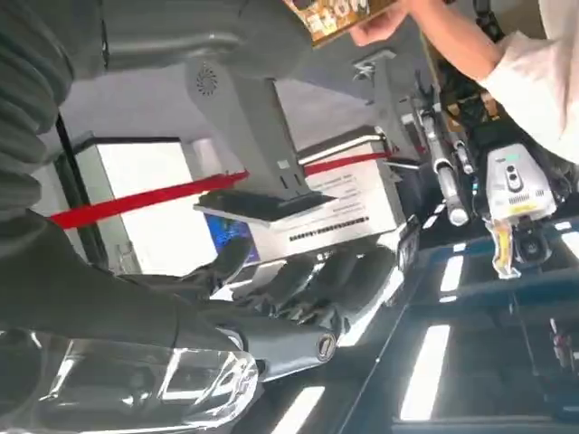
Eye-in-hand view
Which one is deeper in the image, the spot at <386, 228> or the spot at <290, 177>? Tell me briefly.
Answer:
I think the spot at <386, 228>.
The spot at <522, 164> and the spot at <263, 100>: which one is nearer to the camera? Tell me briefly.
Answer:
Going with the spot at <263, 100>.
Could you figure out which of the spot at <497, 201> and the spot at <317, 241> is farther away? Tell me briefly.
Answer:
Probably the spot at <317, 241>.
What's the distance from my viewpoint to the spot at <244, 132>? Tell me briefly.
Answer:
That's 4.3 ft.
